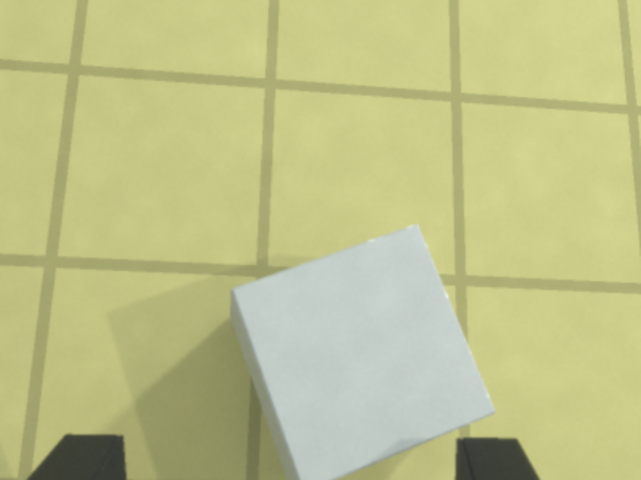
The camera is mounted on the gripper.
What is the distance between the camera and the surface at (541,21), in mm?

197 mm

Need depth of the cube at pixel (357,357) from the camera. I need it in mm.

135 mm

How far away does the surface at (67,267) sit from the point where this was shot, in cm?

16.9 cm

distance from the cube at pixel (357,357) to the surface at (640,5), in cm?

13.1 cm

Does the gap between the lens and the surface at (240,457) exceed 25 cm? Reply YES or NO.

NO

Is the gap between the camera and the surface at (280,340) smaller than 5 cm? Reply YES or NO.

NO

